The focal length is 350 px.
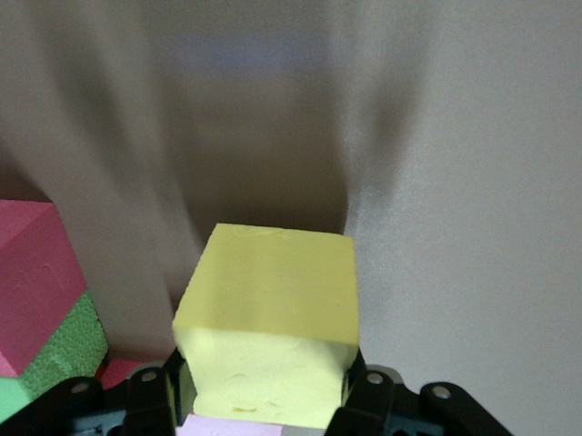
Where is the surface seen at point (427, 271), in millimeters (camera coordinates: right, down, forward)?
(70, 26, 183)

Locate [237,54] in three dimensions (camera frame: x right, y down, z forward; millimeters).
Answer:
(-21, -63, 131)

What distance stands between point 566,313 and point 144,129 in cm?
23.6

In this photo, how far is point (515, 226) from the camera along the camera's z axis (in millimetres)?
164

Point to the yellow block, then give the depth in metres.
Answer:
(271,320), 0.117 metres

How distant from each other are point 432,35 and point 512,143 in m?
0.056

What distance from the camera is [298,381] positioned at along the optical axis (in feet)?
0.414

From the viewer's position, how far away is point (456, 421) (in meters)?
0.093

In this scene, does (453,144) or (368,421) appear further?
(453,144)

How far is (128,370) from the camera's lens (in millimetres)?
249

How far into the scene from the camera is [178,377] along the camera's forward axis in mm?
121

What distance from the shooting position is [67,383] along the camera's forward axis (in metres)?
0.105

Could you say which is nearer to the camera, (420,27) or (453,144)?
(420,27)

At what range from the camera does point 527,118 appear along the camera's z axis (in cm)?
13.7

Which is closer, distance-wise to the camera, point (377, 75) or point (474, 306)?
point (377, 75)

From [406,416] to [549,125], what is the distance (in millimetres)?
122

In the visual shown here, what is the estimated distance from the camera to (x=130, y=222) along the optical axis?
0.180m
